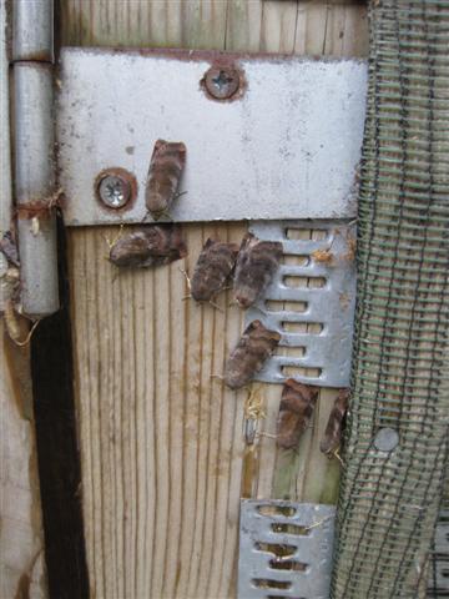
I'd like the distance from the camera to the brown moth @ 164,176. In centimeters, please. 31 cm
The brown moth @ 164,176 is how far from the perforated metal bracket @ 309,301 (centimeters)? 7 cm
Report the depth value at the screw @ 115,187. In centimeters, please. 32 cm
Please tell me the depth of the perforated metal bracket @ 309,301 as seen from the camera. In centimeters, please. 33 cm
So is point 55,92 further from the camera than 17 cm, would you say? Yep
